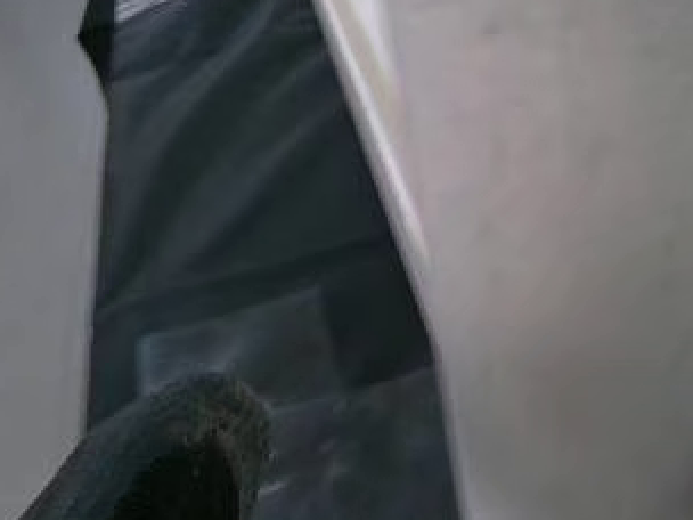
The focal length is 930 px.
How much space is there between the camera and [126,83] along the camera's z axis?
1.712 feet

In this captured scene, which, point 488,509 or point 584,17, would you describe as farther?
point 488,509

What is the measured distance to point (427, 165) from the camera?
0.086 metres

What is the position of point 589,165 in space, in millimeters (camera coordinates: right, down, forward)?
(20, -8, 76)

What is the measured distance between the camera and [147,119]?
0.478m

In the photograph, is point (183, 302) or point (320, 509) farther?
point (183, 302)

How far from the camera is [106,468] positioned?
7.7cm

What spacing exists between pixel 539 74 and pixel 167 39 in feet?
1.677

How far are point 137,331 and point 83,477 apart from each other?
10.22 inches

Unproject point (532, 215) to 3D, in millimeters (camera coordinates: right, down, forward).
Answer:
(16, -4, 80)

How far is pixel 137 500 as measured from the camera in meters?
0.075

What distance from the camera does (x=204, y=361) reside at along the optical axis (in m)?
0.307

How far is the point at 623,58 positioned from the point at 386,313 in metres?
0.235

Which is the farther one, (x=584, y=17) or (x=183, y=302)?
(x=183, y=302)

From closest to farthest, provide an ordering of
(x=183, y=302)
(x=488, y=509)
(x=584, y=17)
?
(x=584, y=17)
(x=488, y=509)
(x=183, y=302)

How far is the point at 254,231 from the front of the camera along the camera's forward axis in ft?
1.212

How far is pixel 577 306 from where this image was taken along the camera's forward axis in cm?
8.3

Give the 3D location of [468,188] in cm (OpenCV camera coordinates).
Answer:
(1.1, -0.6, 8.2)

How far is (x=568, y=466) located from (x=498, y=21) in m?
0.045

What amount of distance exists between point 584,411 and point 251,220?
296mm

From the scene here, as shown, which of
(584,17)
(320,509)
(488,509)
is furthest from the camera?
(320,509)

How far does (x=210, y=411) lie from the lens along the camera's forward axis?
91 millimetres
